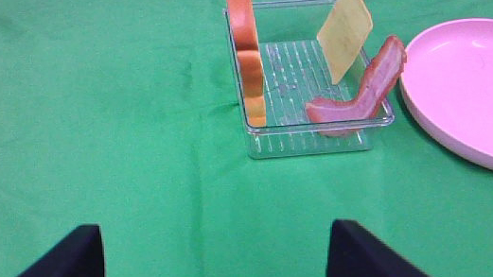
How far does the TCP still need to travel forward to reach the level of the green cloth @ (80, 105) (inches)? 14.7 inches.
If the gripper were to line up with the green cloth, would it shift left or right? Left.
